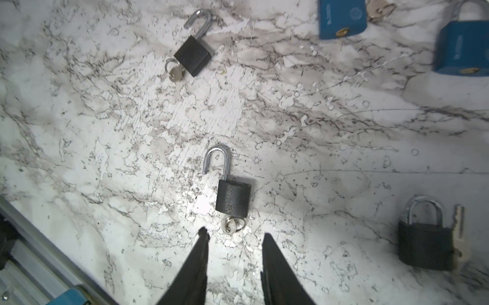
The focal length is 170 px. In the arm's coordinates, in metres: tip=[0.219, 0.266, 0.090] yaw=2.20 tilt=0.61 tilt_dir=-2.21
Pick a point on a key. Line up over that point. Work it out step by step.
Key: pixel (230, 226)
Going straight down, the gripper lands at: (250, 212)
Gap right in the picture ≈ -0.019 m
Gap up in the picture ≈ -0.013 m
Picture right, in the arm's axes = (cos(yaw), sin(yaw)) = (cos(2.20), sin(2.20)) = (-0.589, 0.808)
Picture up, in the arm's axes = (-sin(yaw), cos(yaw)) = (-0.808, -0.589)
Move = gap right * picture right + gap up * picture up = -0.019 * (-0.589, 0.808) + (-0.013) * (-0.808, -0.589) = (0.022, -0.008) m
Target = tip + move = (0.219, 0.266) + (0.022, -0.008) = (0.241, 0.258) m
Distance to move = sqrt(0.022^2 + (-0.008)^2) = 0.023 m
Already lined up (within 0.02 m)? 0.023 >= 0.02, so no
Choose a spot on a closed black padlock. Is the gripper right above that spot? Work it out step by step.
Closed black padlock: pixel (423, 245)
Going straight down, the gripper lands at: (250, 212)
Gap right in the picture ≈ 0.130 m
Gap up in the picture ≈ -0.017 m
Picture right, in the arm's axes = (cos(yaw), sin(yaw)) = (cos(2.20), sin(2.20)) = (-0.589, 0.808)
Picture up, in the arm's axes = (-sin(yaw), cos(yaw)) = (-0.808, -0.589)
Move = gap right * picture right + gap up * picture up = 0.130 * (-0.589, 0.808) + (-0.017) * (-0.808, -0.589) = (-0.063, 0.115) m
Target = tip + move = (0.219, 0.266) + (-0.063, 0.115) = (0.156, 0.381) m
Distance to move = sqrt((-0.063)^2 + 0.115^2) = 0.131 m
Lined up (within 0.02 m)? 0.131 >= 0.02, so no
